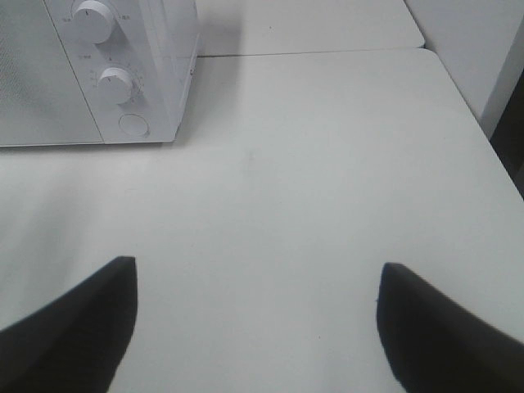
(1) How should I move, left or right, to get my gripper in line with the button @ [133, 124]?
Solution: left
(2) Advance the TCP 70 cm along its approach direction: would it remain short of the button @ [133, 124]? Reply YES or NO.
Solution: NO
